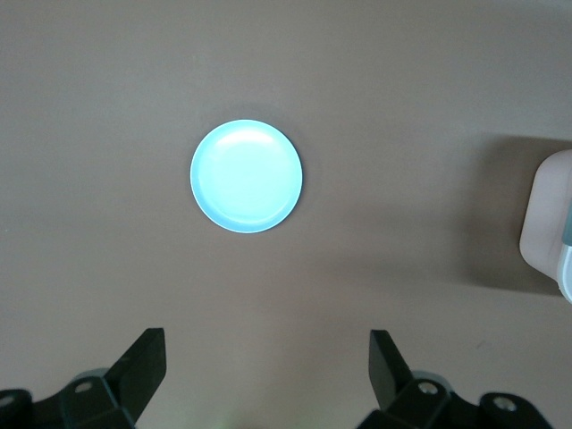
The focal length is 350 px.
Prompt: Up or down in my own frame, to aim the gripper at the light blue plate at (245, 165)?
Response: Up

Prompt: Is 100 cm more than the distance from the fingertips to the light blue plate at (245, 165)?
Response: Yes

